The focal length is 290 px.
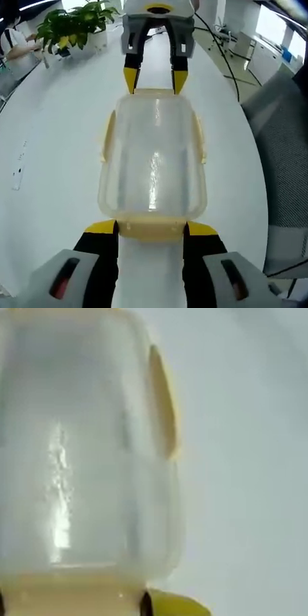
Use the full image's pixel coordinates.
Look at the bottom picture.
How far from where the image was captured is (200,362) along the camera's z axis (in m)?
0.32

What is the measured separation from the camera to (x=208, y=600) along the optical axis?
0.690ft

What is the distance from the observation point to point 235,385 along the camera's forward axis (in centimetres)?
31.8

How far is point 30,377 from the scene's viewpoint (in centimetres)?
20.3

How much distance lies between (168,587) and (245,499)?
108 millimetres

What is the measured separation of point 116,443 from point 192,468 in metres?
0.08

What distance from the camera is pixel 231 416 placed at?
294mm

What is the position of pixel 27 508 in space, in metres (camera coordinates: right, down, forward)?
(-0.077, 0.029, 0.163)

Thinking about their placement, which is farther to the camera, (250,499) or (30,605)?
(250,499)

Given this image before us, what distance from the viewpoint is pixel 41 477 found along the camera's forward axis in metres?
0.18

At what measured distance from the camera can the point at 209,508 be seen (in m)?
0.24

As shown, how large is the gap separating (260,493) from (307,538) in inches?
3.15

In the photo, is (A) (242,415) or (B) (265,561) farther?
(A) (242,415)

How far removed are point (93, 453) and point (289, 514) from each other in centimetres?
20.8

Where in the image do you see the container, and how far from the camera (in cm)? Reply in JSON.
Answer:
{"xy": [67, 463], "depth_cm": 18.6}

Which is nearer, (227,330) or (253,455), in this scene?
(253,455)

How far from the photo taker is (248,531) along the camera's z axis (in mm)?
246

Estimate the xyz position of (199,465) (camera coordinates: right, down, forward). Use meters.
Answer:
(0.041, 0.003, 0.256)
